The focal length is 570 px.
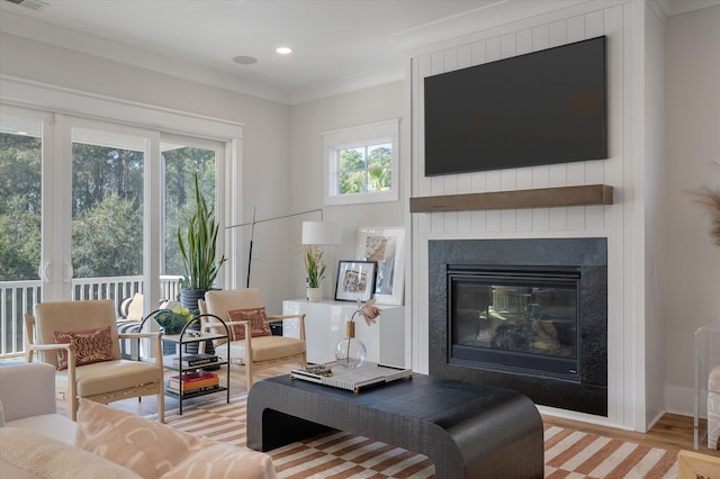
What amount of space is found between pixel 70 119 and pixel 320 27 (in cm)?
216

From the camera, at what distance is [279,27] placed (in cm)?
448

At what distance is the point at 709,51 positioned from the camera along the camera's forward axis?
3.81 meters

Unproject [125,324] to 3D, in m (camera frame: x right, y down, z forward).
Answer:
(-2.06, 0.75, 4.96)

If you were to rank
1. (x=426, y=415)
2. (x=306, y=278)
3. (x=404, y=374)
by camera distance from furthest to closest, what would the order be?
(x=306, y=278) → (x=404, y=374) → (x=426, y=415)

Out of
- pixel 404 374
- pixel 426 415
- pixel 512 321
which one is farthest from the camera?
pixel 512 321

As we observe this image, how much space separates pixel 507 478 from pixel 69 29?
176 inches

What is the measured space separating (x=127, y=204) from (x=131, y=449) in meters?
4.20

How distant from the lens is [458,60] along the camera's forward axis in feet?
14.4

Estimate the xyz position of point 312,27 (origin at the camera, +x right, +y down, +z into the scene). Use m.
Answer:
(-0.38, -1.68, 4.49)

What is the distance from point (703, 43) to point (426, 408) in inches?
124

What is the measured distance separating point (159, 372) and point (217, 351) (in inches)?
32.3

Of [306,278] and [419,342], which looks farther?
[306,278]

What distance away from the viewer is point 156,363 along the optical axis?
11.9ft

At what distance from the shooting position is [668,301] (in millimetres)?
3936

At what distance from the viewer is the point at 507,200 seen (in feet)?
12.8

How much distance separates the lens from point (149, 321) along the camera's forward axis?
5043 millimetres

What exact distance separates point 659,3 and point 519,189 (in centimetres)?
150

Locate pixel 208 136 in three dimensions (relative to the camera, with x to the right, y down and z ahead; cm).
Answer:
(-150, -102, 562)

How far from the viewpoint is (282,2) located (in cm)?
401

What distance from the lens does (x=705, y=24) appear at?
3820 millimetres

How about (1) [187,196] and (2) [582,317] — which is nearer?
(2) [582,317]

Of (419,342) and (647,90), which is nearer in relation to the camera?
(647,90)
